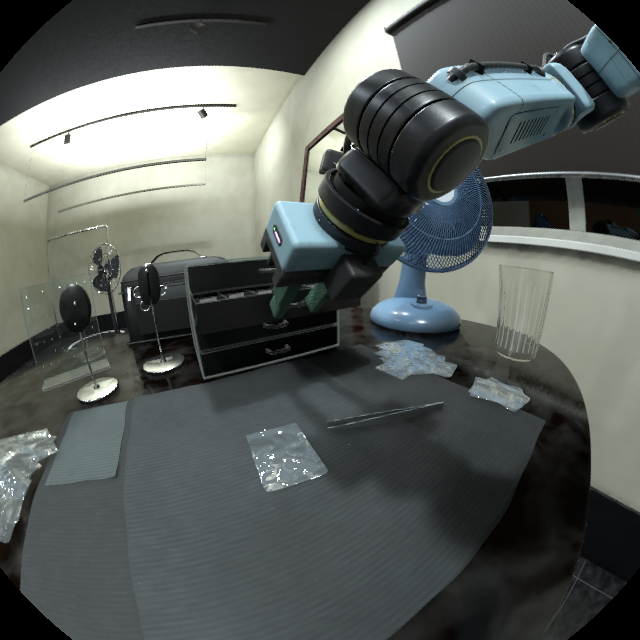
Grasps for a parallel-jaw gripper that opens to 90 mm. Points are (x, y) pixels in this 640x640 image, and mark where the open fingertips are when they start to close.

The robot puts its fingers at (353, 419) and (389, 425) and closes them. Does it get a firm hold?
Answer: No

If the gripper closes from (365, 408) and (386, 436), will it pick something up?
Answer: Yes

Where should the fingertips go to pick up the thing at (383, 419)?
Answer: [[376, 405], [399, 436]]

